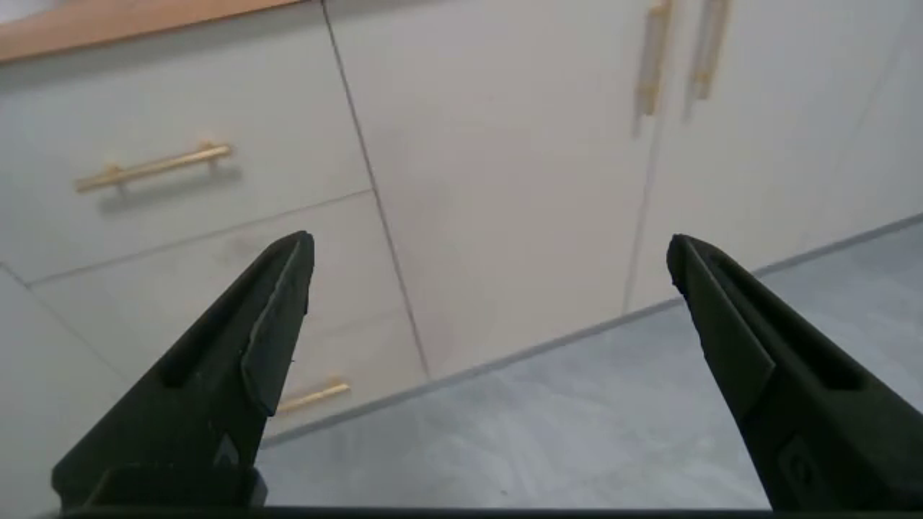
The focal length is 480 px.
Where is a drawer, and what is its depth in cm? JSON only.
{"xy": [232, 81], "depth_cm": 48.5}
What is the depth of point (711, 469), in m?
0.87
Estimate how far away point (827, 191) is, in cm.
97.2
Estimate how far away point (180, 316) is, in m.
0.66
